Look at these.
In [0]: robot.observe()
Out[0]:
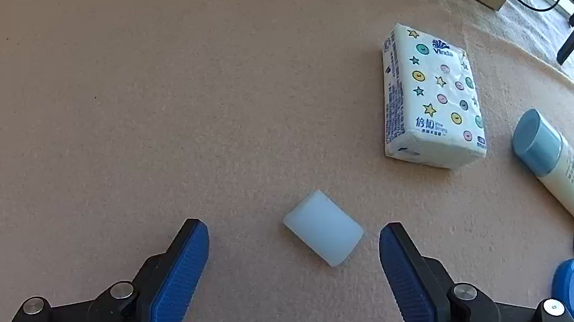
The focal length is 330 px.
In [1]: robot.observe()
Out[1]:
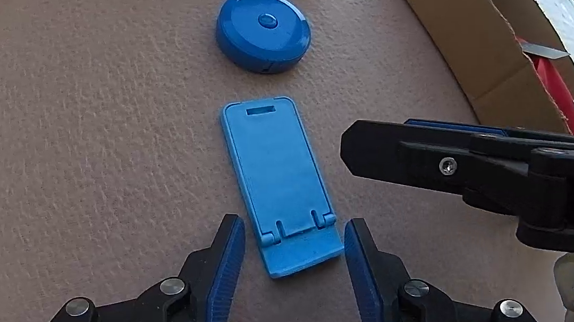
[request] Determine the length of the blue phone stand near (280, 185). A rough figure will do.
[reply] Approx. 8 centimeters.
